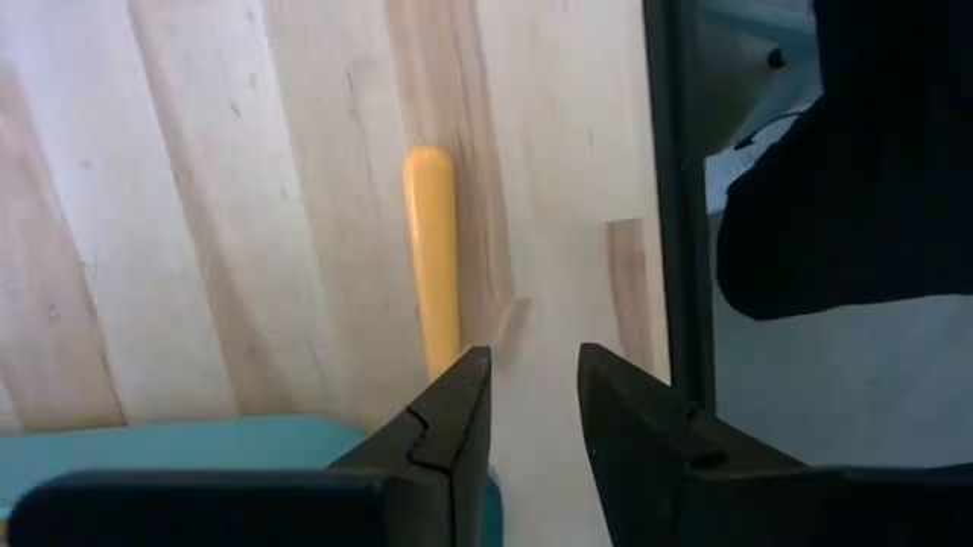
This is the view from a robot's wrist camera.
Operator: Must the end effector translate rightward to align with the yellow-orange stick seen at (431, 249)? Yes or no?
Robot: No
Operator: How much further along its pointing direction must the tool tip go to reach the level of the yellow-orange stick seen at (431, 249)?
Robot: 9 centimetres
